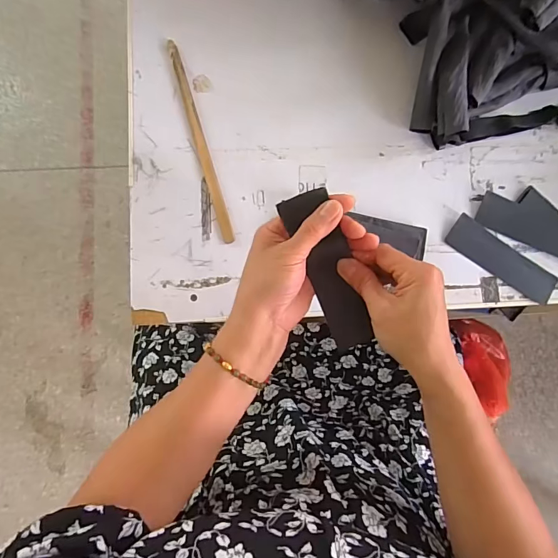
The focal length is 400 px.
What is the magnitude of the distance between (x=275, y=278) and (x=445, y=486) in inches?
9.33

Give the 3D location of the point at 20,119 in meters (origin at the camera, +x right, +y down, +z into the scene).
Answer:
(-0.828, -0.508, 1.350)

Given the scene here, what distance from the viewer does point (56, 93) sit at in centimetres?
136.9

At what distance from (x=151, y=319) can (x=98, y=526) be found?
0.238 metres

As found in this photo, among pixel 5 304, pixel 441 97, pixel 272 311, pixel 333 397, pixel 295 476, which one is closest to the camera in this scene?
pixel 272 311

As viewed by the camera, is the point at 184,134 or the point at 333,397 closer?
the point at 184,134

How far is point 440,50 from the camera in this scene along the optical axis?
0.484 metres

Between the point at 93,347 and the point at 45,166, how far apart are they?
1.949 feet

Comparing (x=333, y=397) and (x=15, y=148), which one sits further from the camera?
(x=15, y=148)

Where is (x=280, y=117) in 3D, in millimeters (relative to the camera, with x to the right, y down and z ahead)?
(3, -203, 519)

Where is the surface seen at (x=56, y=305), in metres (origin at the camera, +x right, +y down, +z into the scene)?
(-0.665, 0.083, 1.237)

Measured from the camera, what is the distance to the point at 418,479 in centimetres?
48.8

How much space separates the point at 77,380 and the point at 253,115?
3.335ft

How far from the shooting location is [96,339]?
1.233 m

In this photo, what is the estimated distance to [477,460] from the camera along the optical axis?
1.047 feet

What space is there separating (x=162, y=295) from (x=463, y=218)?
383mm

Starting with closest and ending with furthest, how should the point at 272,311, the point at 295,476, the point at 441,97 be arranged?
the point at 272,311
the point at 295,476
the point at 441,97

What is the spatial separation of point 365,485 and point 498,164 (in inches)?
16.77

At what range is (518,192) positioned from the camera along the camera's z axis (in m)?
0.514

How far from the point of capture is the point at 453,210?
0.506 m

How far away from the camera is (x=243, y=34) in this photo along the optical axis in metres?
0.533

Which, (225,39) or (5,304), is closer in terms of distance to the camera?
(225,39)

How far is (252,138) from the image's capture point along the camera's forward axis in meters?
0.514
